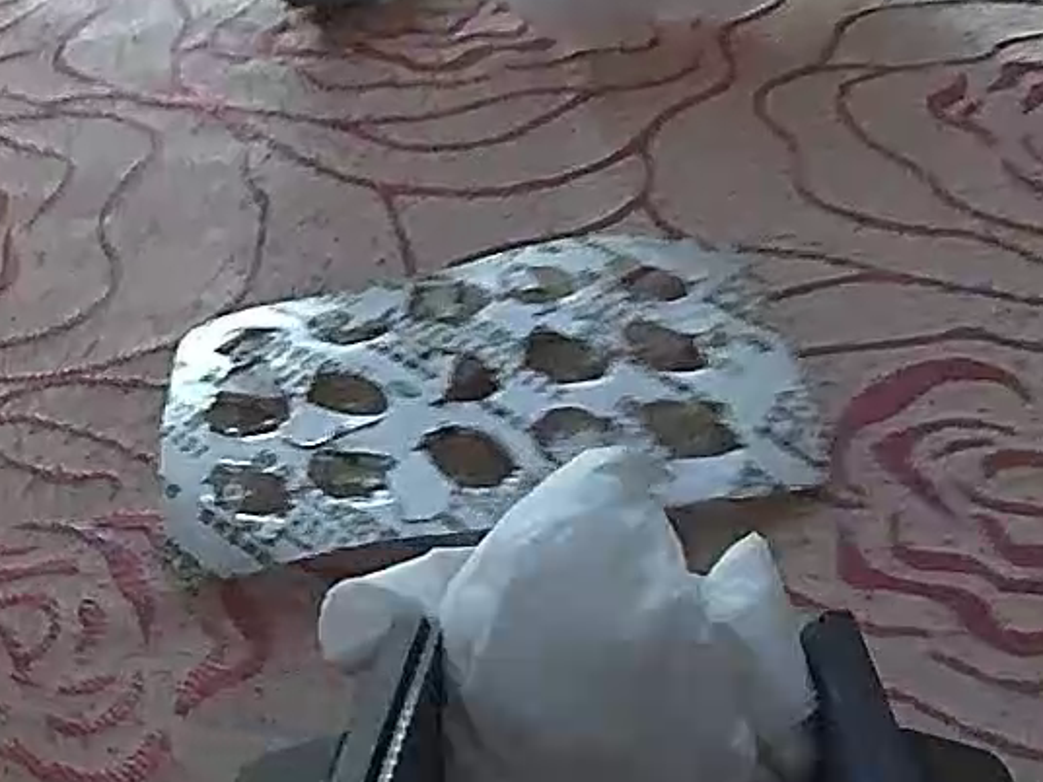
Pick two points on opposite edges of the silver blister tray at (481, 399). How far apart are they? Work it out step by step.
Real size: about 9.5 cm
Opposite edges: (157, 448), (793, 348)
Apparent size = sqrt((793 - 157)^2 + (448 - 348)^2) = 644 px
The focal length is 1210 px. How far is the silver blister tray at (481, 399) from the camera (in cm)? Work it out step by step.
Depth = focal length * real size / apparent size = 1210 * 9.5 / 644 = 17.8 cm
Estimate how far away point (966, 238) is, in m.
0.20
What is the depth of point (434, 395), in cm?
17.1
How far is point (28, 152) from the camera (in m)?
0.24
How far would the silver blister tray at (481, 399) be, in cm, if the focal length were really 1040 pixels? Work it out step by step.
Depth = focal length * real size / apparent size = 1040 * 9.5 / 644 = 15.3 cm
